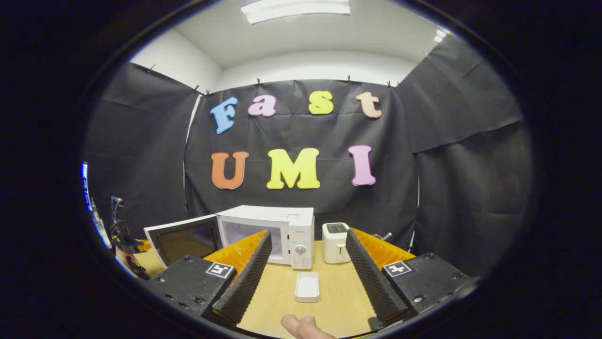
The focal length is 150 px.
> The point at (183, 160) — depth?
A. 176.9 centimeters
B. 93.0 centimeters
B
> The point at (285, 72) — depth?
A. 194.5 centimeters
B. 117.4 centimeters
B
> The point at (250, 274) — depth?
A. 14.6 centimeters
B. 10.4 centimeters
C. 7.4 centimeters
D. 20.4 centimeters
C
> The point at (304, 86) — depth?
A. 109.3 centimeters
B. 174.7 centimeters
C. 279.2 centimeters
A
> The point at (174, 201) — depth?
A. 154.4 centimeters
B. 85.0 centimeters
B
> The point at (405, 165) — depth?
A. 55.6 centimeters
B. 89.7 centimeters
B
